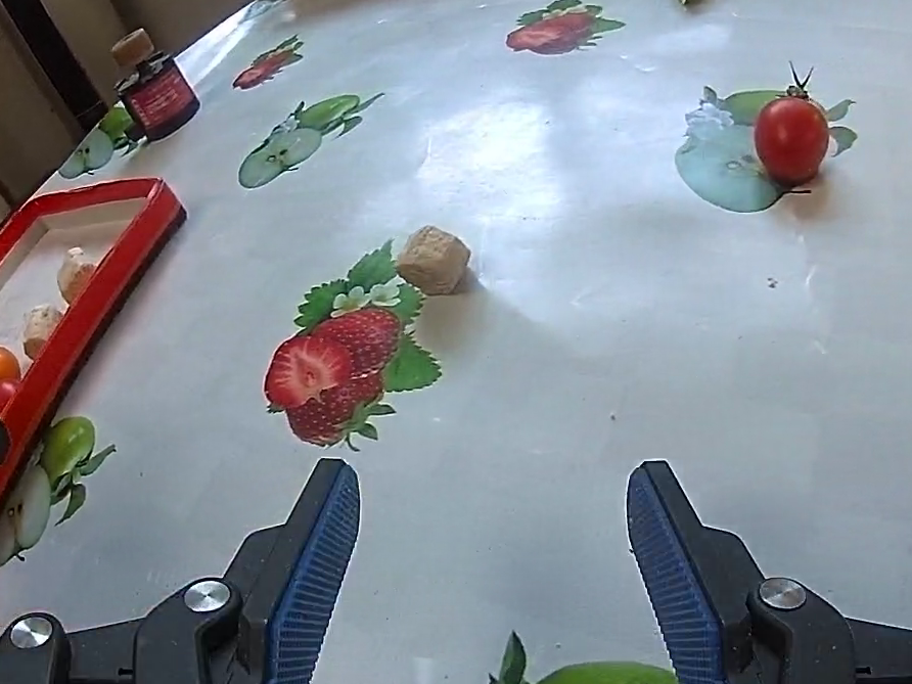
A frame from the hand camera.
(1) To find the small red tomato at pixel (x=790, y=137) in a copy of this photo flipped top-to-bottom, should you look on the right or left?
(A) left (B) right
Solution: (B)
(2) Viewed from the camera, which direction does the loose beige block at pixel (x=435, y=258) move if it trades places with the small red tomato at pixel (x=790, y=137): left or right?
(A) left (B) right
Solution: (B)
